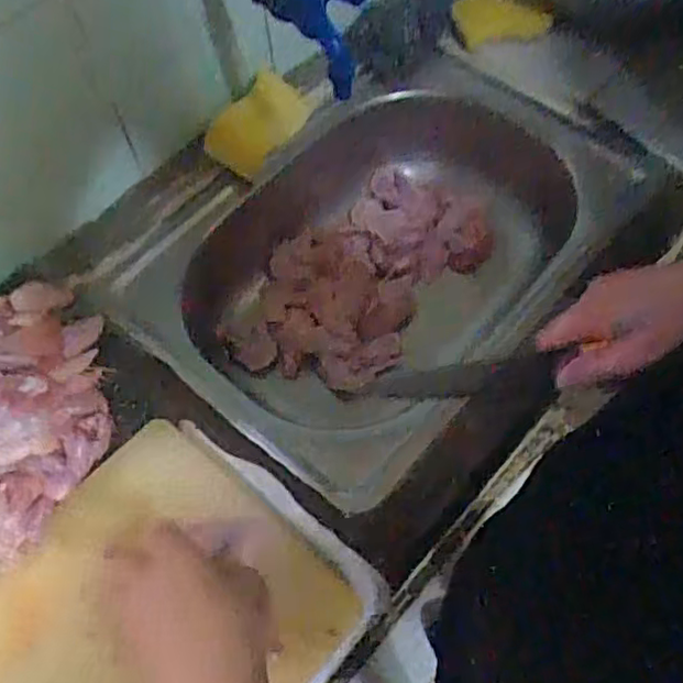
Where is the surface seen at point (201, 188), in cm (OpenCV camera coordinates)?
(-15.4, -16.9, 79.3)

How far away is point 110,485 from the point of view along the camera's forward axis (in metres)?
0.606

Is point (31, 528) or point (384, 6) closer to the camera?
point (31, 528)

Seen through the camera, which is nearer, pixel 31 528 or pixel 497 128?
pixel 31 528

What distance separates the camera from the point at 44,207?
2.491 ft

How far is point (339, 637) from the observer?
21.02 inches

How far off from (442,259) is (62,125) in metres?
0.455

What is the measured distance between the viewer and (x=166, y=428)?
2.061 ft

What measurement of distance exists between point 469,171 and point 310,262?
0.249 meters

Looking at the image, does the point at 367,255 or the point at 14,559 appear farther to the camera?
the point at 367,255

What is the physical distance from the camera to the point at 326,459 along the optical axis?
645 mm

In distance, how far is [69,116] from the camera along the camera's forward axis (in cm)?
67.8

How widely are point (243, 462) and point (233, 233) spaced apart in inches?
13.71

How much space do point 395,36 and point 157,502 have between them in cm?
68.2

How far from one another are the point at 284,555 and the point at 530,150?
58.9cm

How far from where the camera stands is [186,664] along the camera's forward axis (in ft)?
1.314

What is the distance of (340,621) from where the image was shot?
541 millimetres

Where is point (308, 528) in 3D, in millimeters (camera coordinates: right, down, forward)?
(-28, 156, 589)

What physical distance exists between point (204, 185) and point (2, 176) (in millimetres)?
201

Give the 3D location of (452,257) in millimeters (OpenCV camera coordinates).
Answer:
(139, -104, 891)

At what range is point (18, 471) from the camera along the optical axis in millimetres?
594

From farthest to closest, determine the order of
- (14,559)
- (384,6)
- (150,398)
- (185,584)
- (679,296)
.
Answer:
1. (384,6)
2. (150,398)
3. (14,559)
4. (679,296)
5. (185,584)

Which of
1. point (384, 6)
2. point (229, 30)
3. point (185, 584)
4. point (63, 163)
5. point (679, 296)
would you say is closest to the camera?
point (185, 584)
